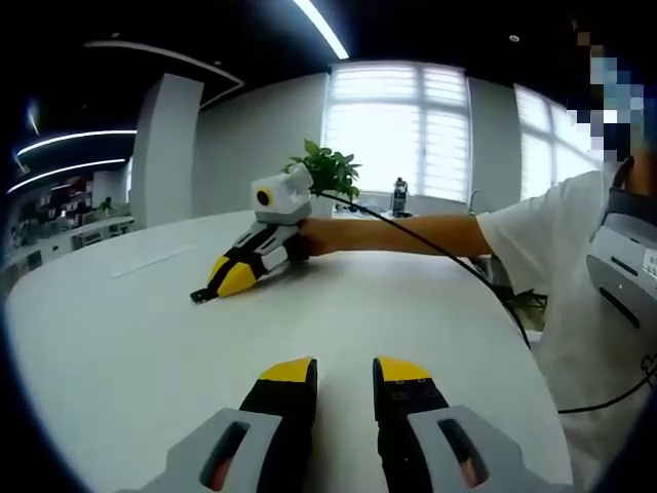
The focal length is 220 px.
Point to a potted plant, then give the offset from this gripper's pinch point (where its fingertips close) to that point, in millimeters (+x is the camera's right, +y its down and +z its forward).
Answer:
[329,167], offset (-37, -463, 807)

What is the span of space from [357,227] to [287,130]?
2621mm

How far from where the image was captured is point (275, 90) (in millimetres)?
2223

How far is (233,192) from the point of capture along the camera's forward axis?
2742 mm

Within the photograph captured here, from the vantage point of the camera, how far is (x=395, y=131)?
6.901ft

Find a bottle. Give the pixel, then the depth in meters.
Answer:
(399, 195), 1.246 meters

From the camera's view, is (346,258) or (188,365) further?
(346,258)

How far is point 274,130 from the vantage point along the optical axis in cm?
237.1

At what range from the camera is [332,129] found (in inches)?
91.07

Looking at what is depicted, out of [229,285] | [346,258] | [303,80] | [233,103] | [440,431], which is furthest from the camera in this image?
[233,103]

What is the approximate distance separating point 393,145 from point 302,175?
231.9cm

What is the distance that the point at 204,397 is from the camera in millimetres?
95

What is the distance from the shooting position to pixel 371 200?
2.329m

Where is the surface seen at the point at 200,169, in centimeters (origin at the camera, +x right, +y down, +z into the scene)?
(-224.0, -144.7, 282.8)

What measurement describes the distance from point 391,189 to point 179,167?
2846mm

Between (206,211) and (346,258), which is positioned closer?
(346,258)

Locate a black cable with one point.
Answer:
(452, 253)

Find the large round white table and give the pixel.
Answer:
(113, 339)

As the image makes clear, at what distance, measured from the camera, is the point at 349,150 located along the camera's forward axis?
91.75 inches

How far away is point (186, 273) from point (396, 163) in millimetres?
2382

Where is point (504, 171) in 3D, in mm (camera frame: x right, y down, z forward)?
(1825, -958, 1716)
